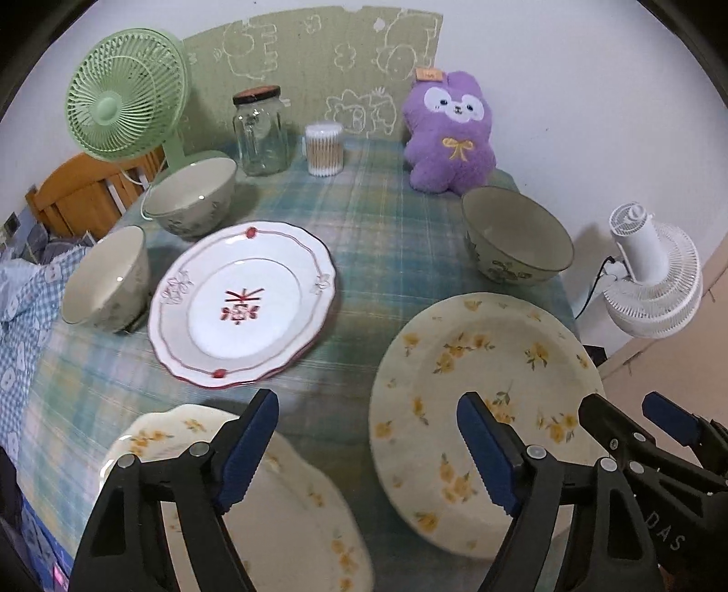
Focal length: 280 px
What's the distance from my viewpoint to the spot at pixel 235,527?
~141 mm
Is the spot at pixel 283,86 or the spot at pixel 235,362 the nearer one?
The spot at pixel 235,362
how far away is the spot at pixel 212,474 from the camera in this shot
~61 mm
